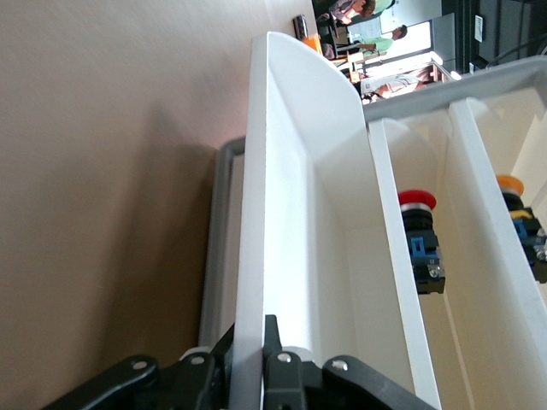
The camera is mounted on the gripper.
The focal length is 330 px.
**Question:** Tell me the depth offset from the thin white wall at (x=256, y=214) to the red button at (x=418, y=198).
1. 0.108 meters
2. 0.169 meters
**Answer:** 1.

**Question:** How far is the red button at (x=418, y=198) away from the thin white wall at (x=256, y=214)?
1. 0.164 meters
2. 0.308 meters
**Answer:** 1.

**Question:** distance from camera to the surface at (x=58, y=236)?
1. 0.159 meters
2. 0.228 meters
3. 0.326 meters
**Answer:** 1.

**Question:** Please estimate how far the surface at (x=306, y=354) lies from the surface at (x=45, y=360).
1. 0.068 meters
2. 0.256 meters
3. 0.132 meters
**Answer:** 3.

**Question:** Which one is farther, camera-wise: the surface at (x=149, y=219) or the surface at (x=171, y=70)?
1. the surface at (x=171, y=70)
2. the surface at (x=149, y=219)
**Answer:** 1.

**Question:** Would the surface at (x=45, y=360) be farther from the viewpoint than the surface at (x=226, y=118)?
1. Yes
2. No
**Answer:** 2.

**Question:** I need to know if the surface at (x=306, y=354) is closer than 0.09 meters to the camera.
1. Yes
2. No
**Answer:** 2.

